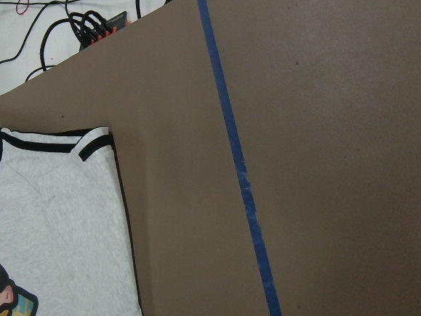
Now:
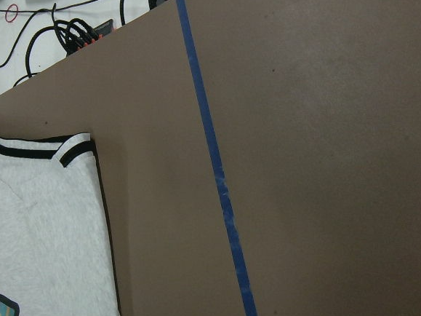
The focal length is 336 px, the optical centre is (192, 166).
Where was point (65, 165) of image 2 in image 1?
[84, 159]
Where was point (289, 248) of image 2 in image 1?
[313, 243]
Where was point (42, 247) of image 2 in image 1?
[61, 240]
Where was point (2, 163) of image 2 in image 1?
[19, 156]
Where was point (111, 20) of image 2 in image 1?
[125, 12]
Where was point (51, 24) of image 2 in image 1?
[66, 16]
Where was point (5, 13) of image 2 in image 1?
[16, 5]
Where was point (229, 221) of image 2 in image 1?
[251, 216]
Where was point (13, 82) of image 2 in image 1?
[25, 75]
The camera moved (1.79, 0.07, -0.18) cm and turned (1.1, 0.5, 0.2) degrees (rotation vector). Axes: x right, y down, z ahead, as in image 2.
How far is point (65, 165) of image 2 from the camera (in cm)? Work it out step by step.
Same point in image 1: (84, 159)
Lens distortion: small
Corrected for the turn = (84, 159) rotated by (-1.1, -0.5, -0.2) degrees = (81, 166)
Parallax in x = 81 − 65 = 16 px
Pixels from centre = 81 − 192 = -111 px
Depth = (focal length × move right − pixels from centre × move ahead) / parallax = (336 × 1.79 − (-111) × (-0.18)) / 16 = (601.44 − 19.98) / 16 = 581.46 / 16 = 36.3 cm
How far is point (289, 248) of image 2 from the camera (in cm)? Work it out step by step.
Same point in image 1: (313, 243)
Lens distortion: small
Corrected for the turn = (313, 243) rotated by (-1.1, -0.5, -0.2) degrees = (311, 249)
Parallax in x = 311 − 289 = 22 px
Pixels from centre = 311 − 192 = 119 px
Depth = (focal length × move right − pixels from centre × move ahead) / parallax = (336 × 1.79 − 119 × (-0.18)) / 22 = (601.44 − (-21.42)) / 22 = 622.86 / 22 = 28.3 cm
